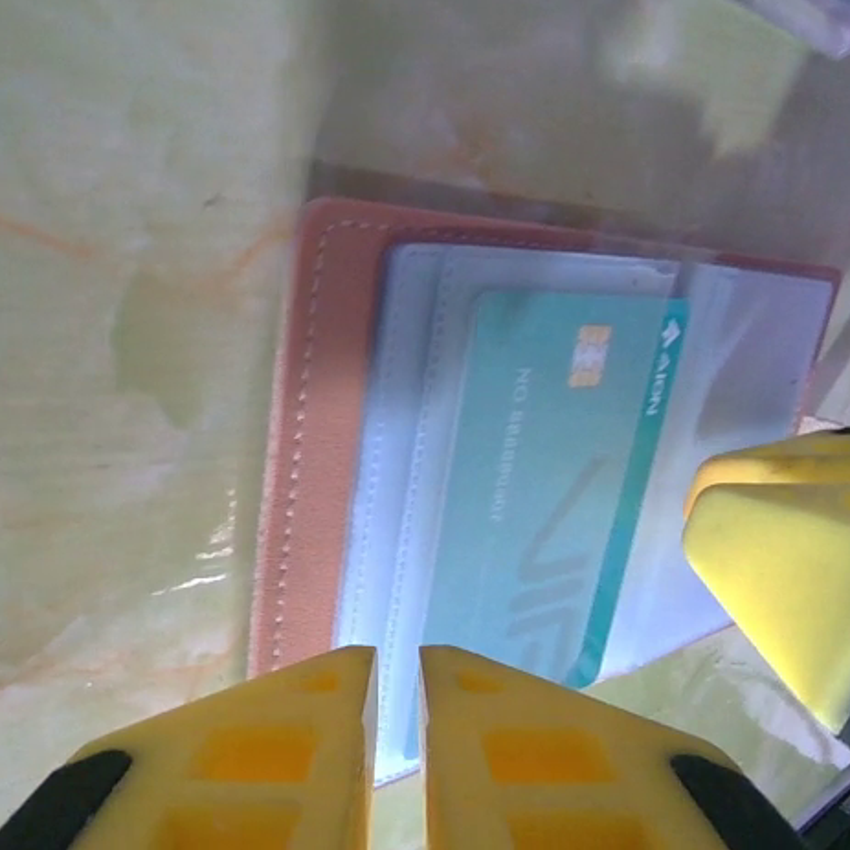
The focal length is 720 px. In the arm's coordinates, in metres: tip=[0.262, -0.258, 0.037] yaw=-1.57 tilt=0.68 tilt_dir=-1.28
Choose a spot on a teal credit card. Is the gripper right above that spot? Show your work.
Teal credit card: pixel (536, 485)
Going straight down, the gripper lands at: (313, 567)
Offset right in the picture: about 0.041 m
Offset up in the picture: about 0.005 m
Picture right, in the arm's axes = (cos(yaw), sin(yaw)) = (cos(-1.57), sin(-1.57)) = (0.001, -1.000)
Picture up, in the arm's axes = (-sin(yaw), cos(yaw)) = (1.000, 0.001)
Move = offset right * picture right + offset up * picture up = 0.041 * (0.001, -1.000) + 0.005 * (1.000, 0.001) = (0.005, -0.041) m
New position = tip + move = (0.262, -0.258) + (0.005, -0.041) = (0.267, -0.299) m
Length of the move = sqrt(0.005^2 + (-0.041)^2) = 0.041 m
Lined up (within 0.02 m)? 0.041 >= 0.02, so no
